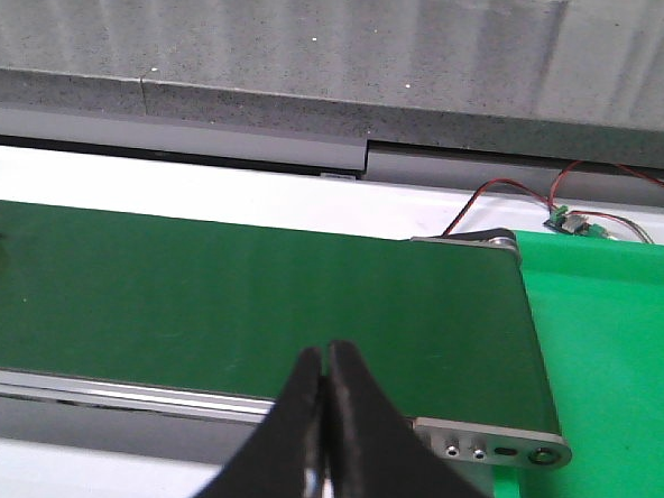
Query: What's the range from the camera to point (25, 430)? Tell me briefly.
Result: It's about 33.4 cm away.
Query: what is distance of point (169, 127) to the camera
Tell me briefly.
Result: Close to 57.4 cm.
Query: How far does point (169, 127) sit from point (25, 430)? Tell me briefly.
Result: Best guess: 33.7 cm.
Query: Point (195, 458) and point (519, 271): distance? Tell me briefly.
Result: I'd say 24.3 cm.
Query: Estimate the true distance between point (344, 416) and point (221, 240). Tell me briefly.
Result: roughly 32.1 cm
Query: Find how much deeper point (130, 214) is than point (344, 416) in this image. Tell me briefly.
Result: Depth difference is 32.6 cm.
